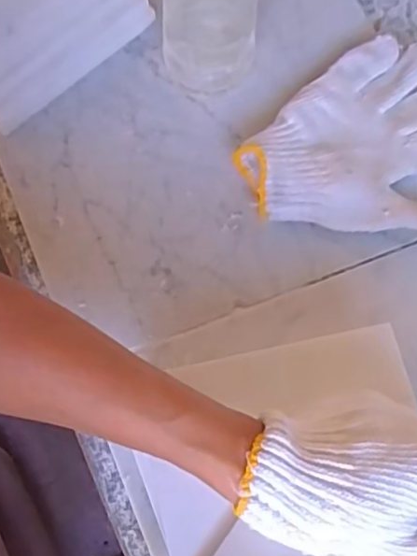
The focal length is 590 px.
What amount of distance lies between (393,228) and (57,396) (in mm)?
266

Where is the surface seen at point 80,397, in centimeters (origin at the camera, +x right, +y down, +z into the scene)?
(-5.9, 5.6, 26.2)

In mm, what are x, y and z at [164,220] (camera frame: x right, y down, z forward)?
(-33, -36, 439)

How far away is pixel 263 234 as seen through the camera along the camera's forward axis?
16.74 inches

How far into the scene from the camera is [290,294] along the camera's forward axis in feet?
1.354

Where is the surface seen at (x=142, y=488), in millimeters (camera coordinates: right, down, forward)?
(-42, 133, 352)

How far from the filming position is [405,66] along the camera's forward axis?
47.9 centimetres

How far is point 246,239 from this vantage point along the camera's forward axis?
42.7cm

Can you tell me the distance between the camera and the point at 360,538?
238 mm

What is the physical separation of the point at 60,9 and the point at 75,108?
62 millimetres

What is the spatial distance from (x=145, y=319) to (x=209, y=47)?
0.675 feet

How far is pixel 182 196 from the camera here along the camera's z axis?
447 millimetres

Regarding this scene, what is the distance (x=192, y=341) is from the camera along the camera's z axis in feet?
1.301

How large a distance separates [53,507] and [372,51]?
0.427 m

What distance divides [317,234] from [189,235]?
0.088 meters

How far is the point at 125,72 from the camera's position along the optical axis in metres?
0.487

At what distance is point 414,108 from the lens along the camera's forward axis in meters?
0.466

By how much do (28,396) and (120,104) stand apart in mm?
274
